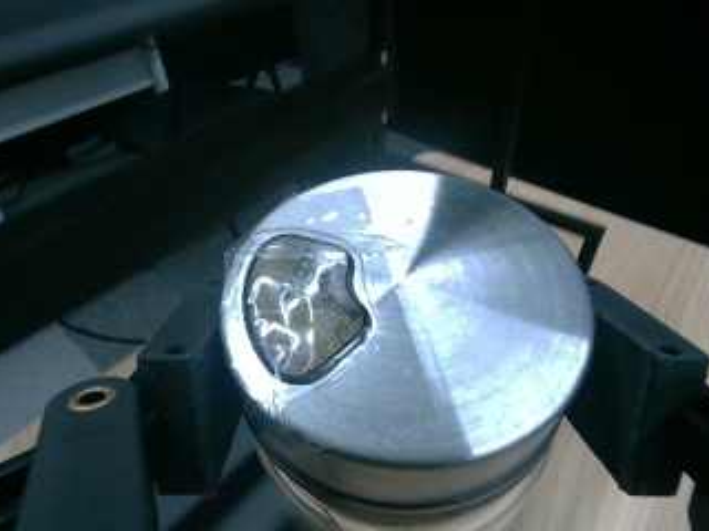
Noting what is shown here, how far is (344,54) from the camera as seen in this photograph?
1.385 m

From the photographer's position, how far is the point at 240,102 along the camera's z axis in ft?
4.011

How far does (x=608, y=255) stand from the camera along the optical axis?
0.520 metres

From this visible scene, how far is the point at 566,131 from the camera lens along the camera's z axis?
1.203 m

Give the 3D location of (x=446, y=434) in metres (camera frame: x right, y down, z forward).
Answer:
(0.012, 0.023, 0.065)

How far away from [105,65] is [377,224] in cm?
197.6

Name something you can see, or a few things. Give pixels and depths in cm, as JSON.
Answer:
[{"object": "shiny metal lid", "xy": [406, 317], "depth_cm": 7.8}]

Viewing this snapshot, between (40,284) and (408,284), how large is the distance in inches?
12.17

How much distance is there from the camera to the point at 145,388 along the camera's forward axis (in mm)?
74

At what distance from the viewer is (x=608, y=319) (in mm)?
83

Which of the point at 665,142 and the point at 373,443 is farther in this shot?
the point at 665,142

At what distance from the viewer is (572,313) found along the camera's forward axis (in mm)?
78

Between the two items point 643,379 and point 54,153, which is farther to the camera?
point 54,153

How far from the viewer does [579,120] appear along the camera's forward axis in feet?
3.838

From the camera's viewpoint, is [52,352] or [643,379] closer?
[643,379]

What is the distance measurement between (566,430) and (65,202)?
0.378 m

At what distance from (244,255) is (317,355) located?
0.082 feet

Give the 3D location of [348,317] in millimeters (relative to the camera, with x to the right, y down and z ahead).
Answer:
(-1, 8, 78)
